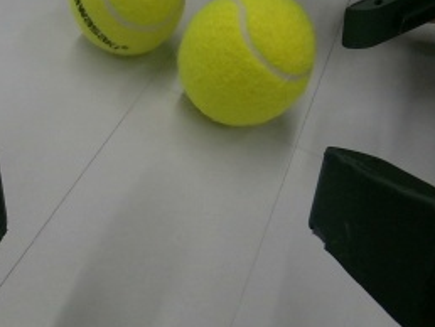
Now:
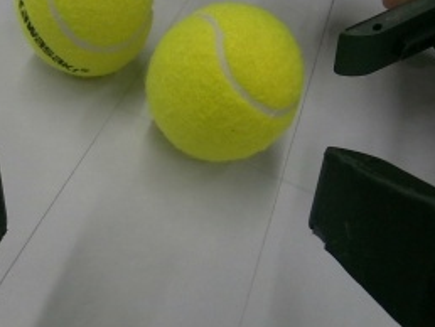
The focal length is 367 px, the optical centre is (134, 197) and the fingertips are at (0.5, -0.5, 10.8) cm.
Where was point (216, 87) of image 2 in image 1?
[239, 53]
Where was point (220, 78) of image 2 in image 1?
[242, 46]
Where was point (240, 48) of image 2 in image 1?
[260, 21]
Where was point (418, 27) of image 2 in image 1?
[415, 2]
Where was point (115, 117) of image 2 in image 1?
[148, 90]
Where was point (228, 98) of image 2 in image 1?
[248, 63]
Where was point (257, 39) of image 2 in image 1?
[274, 14]
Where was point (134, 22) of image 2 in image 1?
[169, 5]
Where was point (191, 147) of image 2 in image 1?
[215, 110]
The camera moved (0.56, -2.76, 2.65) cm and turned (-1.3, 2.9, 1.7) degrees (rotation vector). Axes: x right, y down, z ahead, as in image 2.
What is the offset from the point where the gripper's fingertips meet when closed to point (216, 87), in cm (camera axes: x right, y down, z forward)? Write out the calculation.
Same point in image 1: (239, 53)
Lens distortion: small
Without the rotation = (239, 53) rotated by (1.3, -2.9, -1.7) degrees = (216, 42)
Parallax in y = 42 - 87 = -45 px
Pixels from centre = 42 - 197 = -155 px
Depth = (focal length * move down - pixels from centre * move ahead) / parallax = (367 * (-2.76) - (-155) * 2.65) / (-45) = (-1012.92 - (-410.75)) / (-45) = -602.17 / (-45) = 13.4 cm
Right of the camera = (x - centre x) * depth / focal length = (216 - 134) * 13.4 / 367 = 3.0 cm
Down from the camera = (y - centre y) * depth / focal length = (87 - 197) * 13.4 / 367 = -4.0 cm
From the fingertips = (right, down, depth) - fingertips = (3.0, -4.0, 13.4) - (0.5, -0.5, 10.8) = (2.5, -3.5, 2.6) cm
Would closing now pinch that exact spot? no
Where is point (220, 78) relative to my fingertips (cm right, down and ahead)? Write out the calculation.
Same point in image 1: (242, 46)
Lens distortion: small
Without the rotation = (242, 46) rotated by (1.3, -2.9, -1.7) degrees = (218, 35)
Parallax in y = 35 - 78 = -43 px
Pixels from centre = 35 - 197 = -162 px
Depth = (focal length * move down - pixels from centre * move ahead) / parallax = (367 * (-2.76) - (-162) * 2.65) / (-43) = (-1012.92 - (-429.3)) / (-43) = -583.62 / (-43) = 13.6 cm
Right of the camera = (x - centre x) * depth / focal length = (220 - 134) * 13.6 / 367 = 3.2 cm
Down from the camera = (y - centre y) * depth / focal length = (78 - 197) * 13.6 / 367 = -4.4 cm
From the fingertips = (right, down, depth) - fingertips = (3.2, -4.4, 13.6) - (0.5, -0.5, 10.8) = (2.7, -3.9, 2.8) cm
Would closing now pinch that exact spot? no
